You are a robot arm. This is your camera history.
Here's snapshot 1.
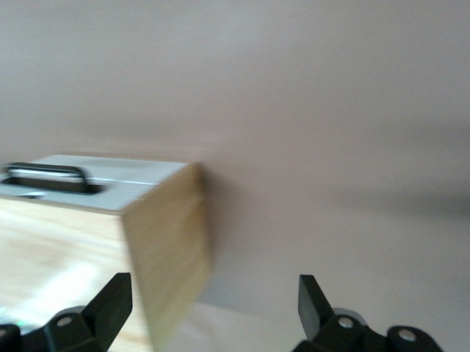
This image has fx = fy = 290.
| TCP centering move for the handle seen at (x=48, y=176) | 26.8 cm left / 3.1 cm up |
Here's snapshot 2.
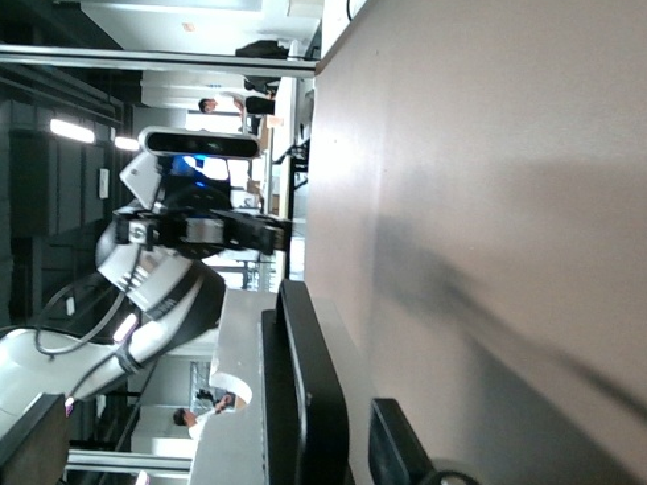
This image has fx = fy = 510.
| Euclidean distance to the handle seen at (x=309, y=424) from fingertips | 3.2 cm |
